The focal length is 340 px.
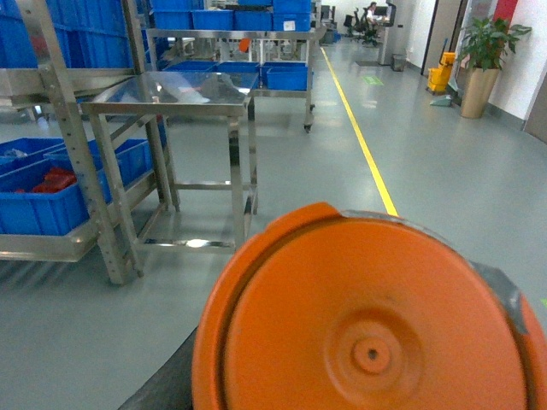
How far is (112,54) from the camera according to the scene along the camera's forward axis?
1510mm

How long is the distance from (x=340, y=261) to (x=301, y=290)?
0.01 metres

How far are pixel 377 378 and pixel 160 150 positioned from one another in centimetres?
191.5

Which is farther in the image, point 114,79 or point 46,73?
point 114,79

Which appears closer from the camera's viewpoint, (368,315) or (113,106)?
(368,315)

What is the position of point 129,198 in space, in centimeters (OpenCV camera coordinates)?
(-72.6, -7.0, 166.8)

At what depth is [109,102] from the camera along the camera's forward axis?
115.2 centimetres

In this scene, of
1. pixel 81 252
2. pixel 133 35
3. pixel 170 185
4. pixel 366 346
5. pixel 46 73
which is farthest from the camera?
pixel 170 185

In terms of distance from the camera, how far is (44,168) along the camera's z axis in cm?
155.7

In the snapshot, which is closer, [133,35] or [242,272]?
[242,272]

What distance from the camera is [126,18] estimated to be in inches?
59.72

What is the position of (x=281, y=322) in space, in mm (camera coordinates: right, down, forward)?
(1, 27, 83)

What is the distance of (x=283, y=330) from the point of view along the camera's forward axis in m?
0.08

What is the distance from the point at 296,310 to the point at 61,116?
4.168 feet

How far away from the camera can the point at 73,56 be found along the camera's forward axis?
133.1 centimetres

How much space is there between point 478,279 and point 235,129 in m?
1.15

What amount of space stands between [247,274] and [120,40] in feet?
6.04

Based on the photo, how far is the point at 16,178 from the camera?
55.05 inches

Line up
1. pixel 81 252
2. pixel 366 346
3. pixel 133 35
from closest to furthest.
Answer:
1. pixel 366 346
2. pixel 81 252
3. pixel 133 35

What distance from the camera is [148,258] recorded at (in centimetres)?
170.2

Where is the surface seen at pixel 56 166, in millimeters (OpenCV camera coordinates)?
(-1036, -219, 1597)

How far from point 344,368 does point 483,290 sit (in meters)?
0.04

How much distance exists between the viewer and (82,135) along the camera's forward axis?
1.17 metres
